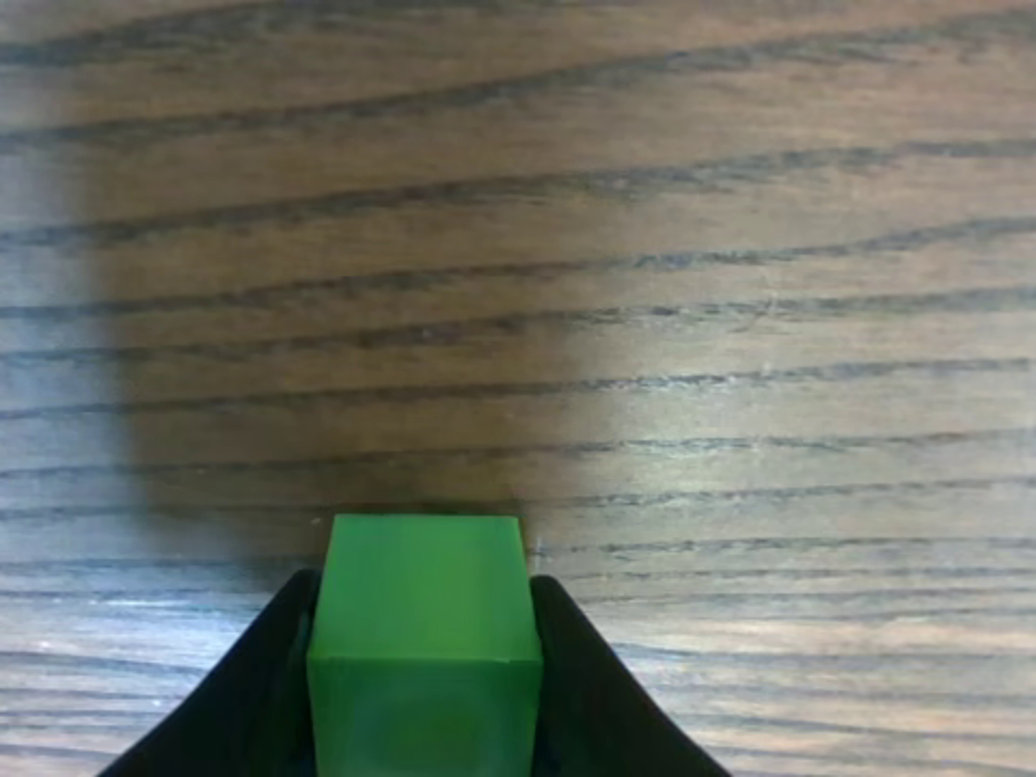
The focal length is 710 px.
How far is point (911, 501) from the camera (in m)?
0.102
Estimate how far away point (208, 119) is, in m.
0.081
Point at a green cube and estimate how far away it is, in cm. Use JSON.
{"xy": [426, 655], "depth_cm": 7.4}
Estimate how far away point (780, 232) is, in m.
0.087
